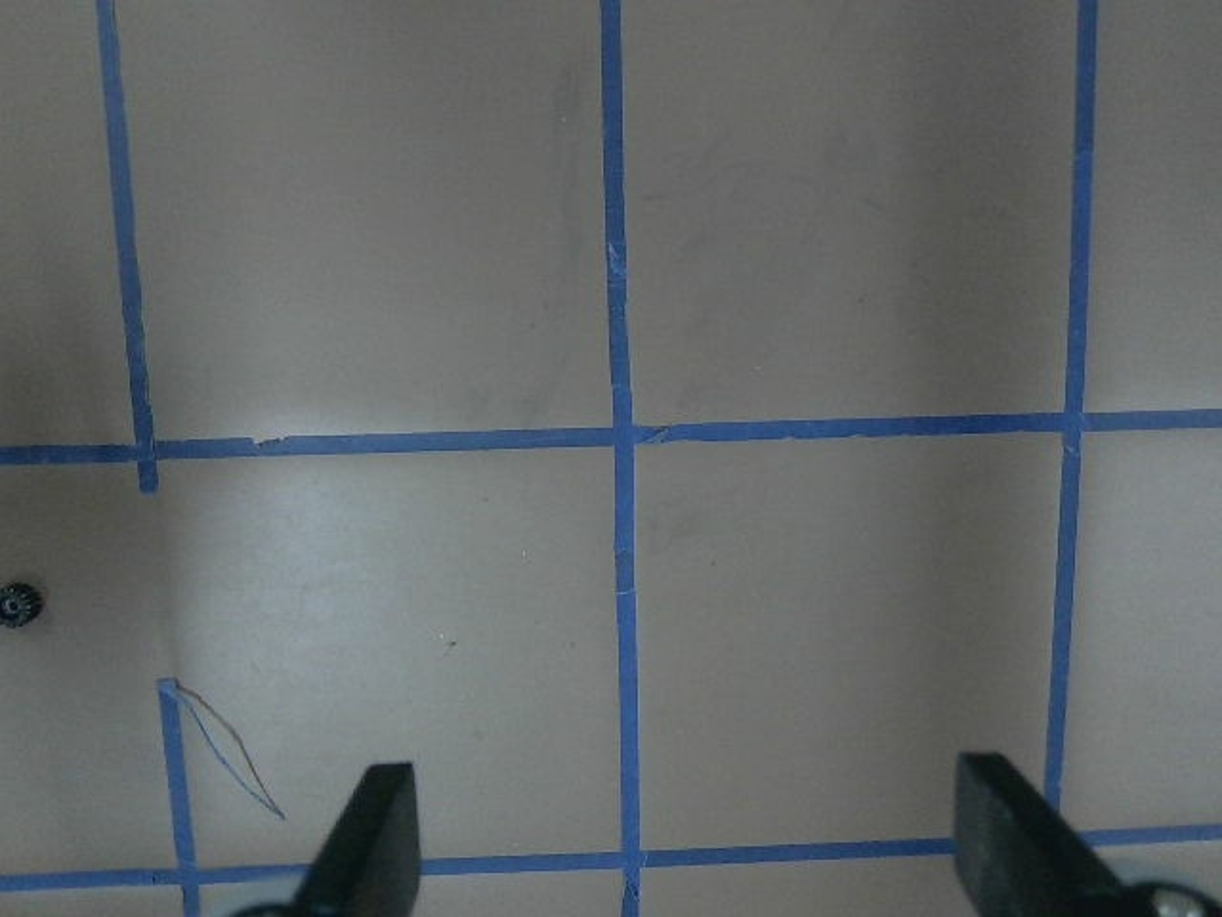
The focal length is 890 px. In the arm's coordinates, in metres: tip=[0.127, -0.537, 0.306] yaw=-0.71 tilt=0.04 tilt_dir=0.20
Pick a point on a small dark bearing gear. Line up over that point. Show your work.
Small dark bearing gear: at (20, 597)
Going straight down, the gripper lands at: (623, 523)
Offset right in the picture ≈ -0.316 m
Offset up in the picture ≈ -0.031 m
Picture right, in the arm's axes = (cos(yaw), sin(yaw)) = (cos(-0.71), sin(-0.71)) = (0.758, -0.652)
Picture up, in the arm's axes = (-sin(yaw), cos(yaw)) = (0.652, 0.758)
Move = offset right × picture right + offset up × picture up = -0.316 × (0.758, -0.652) + (-0.031) × (0.652, 0.758) = (-0.260, 0.183) m
New position = tip + move = (0.127, -0.537) + (-0.260, 0.183) = (-0.133, -0.354) m
Distance to move = √((-0.260)² + 0.183²) = 0.318 m
Lined up to begin with (within 0.02 m)? 0.318 ≥ 0.02, so no
